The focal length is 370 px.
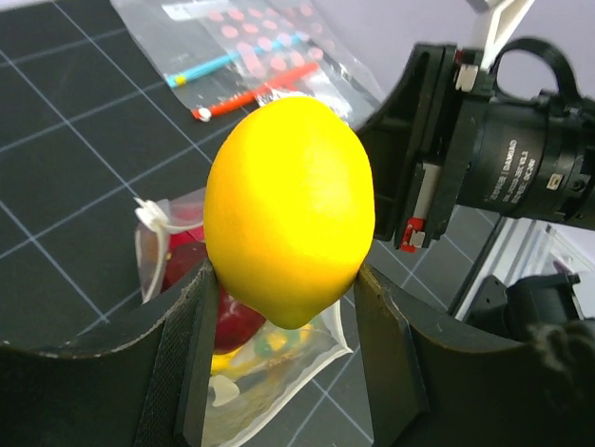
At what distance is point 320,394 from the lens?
0.397 metres

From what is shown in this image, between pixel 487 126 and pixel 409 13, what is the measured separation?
1.793ft

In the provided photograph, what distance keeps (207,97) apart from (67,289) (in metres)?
0.314

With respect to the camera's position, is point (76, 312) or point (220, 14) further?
point (220, 14)

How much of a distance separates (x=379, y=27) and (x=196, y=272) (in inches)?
26.49

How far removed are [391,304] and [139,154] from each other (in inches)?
16.95

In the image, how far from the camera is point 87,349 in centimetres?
6.1

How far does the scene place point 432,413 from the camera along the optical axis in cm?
6.9

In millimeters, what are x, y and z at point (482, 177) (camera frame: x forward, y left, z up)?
(178, -89, 22)

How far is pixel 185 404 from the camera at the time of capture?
9.5 centimetres

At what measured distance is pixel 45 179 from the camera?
1.309ft

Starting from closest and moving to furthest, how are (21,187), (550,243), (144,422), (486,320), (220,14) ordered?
(144,422) → (21,187) → (486,320) → (220,14) → (550,243)

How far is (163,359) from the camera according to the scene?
0.259ft

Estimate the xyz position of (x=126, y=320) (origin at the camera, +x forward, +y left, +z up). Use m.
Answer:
(0.086, 0.040, -0.023)

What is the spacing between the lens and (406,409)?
8.2 centimetres

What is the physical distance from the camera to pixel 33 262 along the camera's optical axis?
1.173 feet

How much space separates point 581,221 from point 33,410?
21.9 centimetres

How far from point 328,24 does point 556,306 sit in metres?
0.613

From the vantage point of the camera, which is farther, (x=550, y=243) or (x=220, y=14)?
(x=550, y=243)

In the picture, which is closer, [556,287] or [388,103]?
[388,103]

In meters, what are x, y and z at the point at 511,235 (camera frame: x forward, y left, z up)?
(0.631, -0.365, -0.020)

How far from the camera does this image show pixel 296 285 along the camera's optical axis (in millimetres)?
122

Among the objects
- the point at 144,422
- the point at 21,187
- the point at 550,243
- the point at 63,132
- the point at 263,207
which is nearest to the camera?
the point at 144,422
